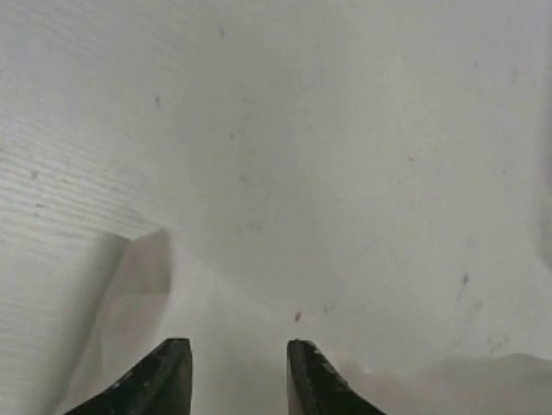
Measured from the camera, the surface at [529, 327] sits behind the surface at [193, 27] by 0.301 metres.
The 3D distance between the surface at [193, 27] and the surface at [501, 269] comes to 0.357 metres.
In camera coordinates, the surface at [398, 55] has a depth of 0.412 metres.
